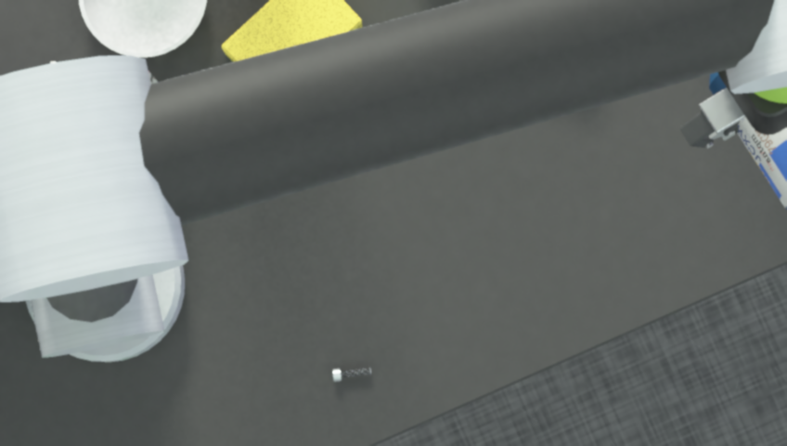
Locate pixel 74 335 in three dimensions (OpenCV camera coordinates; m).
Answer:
(-0.216, 0.076, 1.590)

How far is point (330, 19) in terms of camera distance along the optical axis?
170.7 cm

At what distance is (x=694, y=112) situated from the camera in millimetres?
1733

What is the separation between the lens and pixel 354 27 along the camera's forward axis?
1708 millimetres

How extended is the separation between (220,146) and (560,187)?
70.7 cm

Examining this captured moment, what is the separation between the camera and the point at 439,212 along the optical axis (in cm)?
173.0

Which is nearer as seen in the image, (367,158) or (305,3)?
(367,158)

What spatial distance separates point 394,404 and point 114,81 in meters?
0.719

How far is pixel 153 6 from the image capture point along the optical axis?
5.709 feet

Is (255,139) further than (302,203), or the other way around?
(302,203)

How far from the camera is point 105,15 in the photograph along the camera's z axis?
1.737 m

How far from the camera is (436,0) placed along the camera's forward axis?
5.714ft

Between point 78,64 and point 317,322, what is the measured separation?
2.342 ft

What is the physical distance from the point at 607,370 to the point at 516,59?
1.303 m

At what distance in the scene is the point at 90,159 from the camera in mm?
1026

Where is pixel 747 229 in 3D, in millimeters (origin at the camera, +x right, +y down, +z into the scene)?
(260, 5, 1726)

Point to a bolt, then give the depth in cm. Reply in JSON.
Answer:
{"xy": [348, 373], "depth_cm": 171.6}
